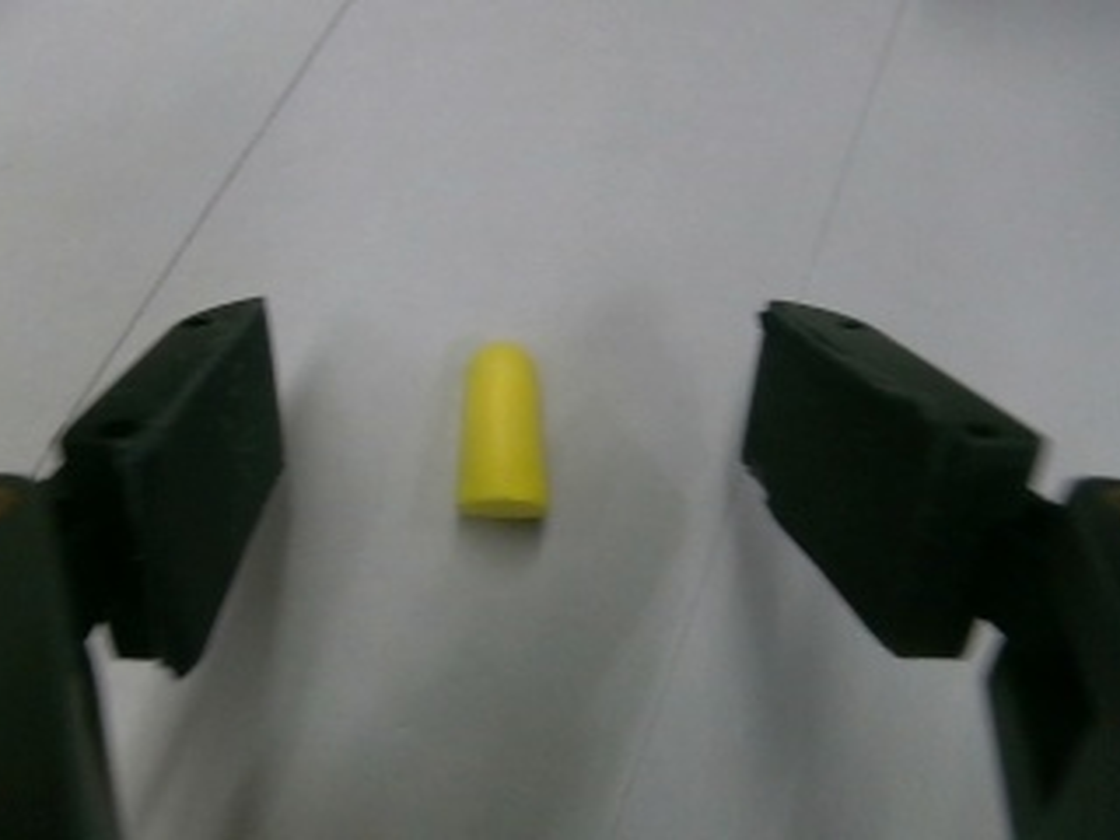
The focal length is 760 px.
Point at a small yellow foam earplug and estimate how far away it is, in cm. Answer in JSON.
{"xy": [502, 432], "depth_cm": 10.2}
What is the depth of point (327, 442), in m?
0.112
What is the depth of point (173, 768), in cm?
9.7
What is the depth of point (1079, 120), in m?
0.142
